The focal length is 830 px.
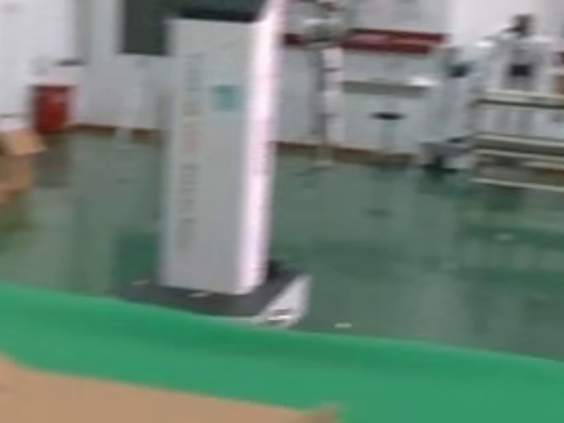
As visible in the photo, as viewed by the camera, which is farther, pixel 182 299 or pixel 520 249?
pixel 520 249

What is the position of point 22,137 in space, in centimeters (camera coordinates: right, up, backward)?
(-160.2, 44.4, -517.0)

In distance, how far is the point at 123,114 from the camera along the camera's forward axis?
7.204 meters

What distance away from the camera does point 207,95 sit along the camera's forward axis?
8.311 feet

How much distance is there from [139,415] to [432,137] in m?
6.008

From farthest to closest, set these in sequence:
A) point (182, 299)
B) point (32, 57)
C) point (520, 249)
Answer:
point (32, 57) > point (520, 249) > point (182, 299)

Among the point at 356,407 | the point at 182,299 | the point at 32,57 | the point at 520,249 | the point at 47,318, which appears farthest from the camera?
the point at 32,57

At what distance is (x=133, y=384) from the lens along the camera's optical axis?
26.25 inches

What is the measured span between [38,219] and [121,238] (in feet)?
2.041

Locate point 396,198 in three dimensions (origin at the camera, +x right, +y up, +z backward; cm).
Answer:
(77.6, 7.5, -562.8)

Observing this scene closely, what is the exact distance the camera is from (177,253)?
264.4cm

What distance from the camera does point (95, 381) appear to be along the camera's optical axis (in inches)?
26.09

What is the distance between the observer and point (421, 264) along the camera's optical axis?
412.2cm

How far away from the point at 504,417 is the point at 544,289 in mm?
3409

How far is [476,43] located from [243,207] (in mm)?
4362

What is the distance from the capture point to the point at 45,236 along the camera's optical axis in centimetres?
429.3

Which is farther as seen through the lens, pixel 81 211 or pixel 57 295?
pixel 81 211

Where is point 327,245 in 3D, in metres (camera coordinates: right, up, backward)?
(0.238, -0.184, -4.363)

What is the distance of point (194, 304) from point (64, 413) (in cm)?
196.6

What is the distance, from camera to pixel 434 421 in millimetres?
611

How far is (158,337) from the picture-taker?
2.546ft

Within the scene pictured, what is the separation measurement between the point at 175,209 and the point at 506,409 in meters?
2.044

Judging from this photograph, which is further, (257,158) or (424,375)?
(257,158)
